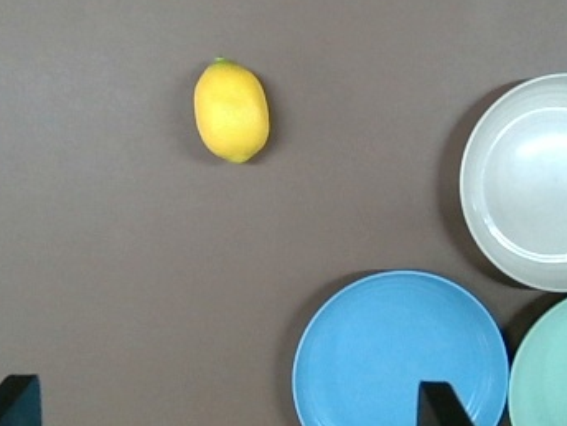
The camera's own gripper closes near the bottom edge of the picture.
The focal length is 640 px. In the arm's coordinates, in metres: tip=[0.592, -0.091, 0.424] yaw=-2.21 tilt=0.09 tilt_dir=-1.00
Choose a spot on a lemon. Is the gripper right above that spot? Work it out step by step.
Lemon: at (229, 96)
Going straight down, the gripper lands at: (245, 237)
Error right in the image ≈ -0.011 m
Error up in the image ≈ 0.122 m
Image right, in the arm's axes = (cos(yaw), sin(yaw)) = (cos(-2.21), sin(-2.21)) = (-0.597, -0.803)
Image up, in the arm's axes = (-sin(yaw), cos(yaw)) = (0.803, -0.597)
Move = error right × image right + error up × image up = -0.011 × (-0.597, -0.803) + 0.122 × (0.803, -0.597) = (0.105, -0.064) m
New position = tip + move = (0.592, -0.091) + (0.105, -0.064) = (0.697, -0.155) m
Length of the move = √(0.105² + (-0.064)²) = 0.123 m
Lined up (within 0.02 m)? 0.123 ≥ 0.02, so no
